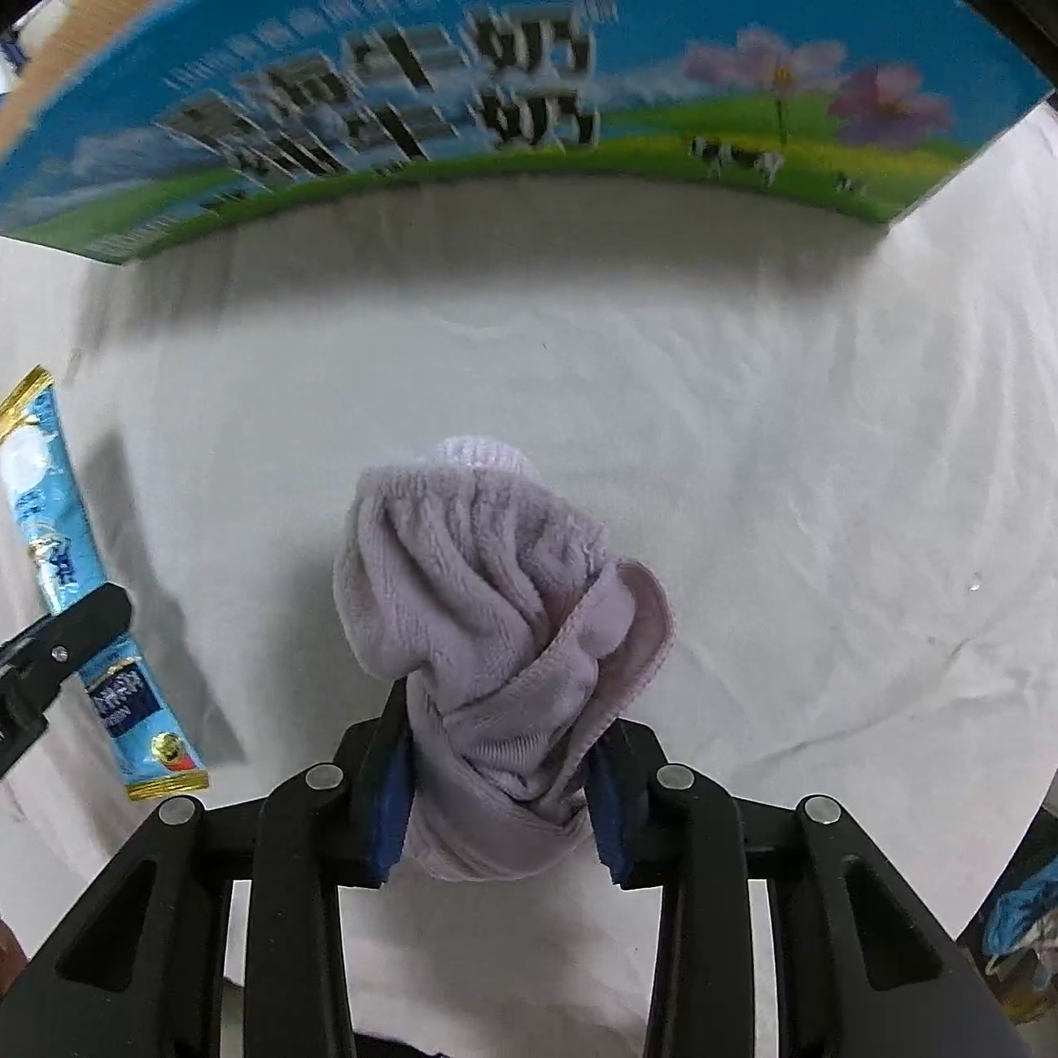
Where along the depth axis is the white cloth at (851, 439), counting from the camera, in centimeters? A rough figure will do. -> In camera coordinates, the white cloth at (851, 439) has a depth of 13 cm.
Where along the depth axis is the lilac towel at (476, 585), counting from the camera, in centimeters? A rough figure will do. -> In camera coordinates, the lilac towel at (476, 585) has a depth of 8 cm.
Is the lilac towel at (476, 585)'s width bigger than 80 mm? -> no
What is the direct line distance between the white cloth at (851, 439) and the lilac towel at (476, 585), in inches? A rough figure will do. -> The distance of the white cloth at (851, 439) from the lilac towel at (476, 585) is about 5 in.
